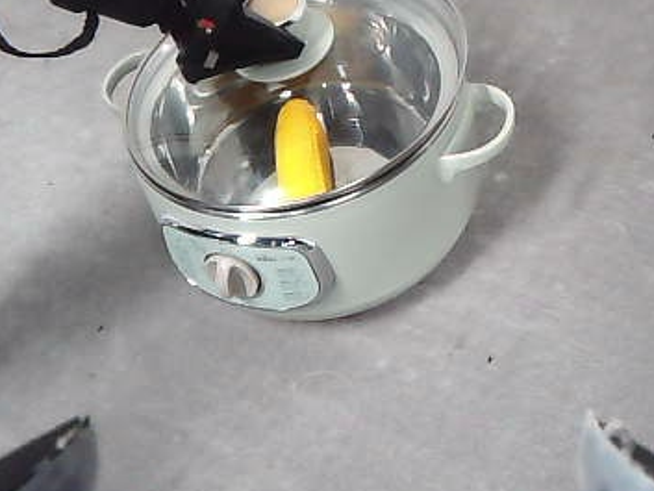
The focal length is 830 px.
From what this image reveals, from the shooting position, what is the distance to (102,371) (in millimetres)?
621

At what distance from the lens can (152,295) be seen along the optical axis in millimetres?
656

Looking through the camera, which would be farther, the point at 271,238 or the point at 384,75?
the point at 384,75

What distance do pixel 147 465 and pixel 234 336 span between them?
0.364 feet

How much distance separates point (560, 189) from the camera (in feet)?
2.10

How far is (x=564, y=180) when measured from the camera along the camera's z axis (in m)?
0.65

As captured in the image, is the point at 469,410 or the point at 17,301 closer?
the point at 469,410

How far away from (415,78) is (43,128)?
38.8cm

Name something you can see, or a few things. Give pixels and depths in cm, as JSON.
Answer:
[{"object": "corn", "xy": [299, 147], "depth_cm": 61.1}]

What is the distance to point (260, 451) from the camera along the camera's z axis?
55.7 centimetres

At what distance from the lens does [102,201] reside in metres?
0.73

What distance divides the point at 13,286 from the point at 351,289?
0.30 meters

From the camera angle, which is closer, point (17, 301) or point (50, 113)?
point (17, 301)

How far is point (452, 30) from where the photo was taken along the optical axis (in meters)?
0.56

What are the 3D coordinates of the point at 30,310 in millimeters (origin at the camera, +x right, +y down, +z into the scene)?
(-235, 52, 670)

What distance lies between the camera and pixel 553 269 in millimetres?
598

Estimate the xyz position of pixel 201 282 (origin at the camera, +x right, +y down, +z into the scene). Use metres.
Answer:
(-0.086, 0.025, 0.570)

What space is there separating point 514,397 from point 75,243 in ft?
1.26
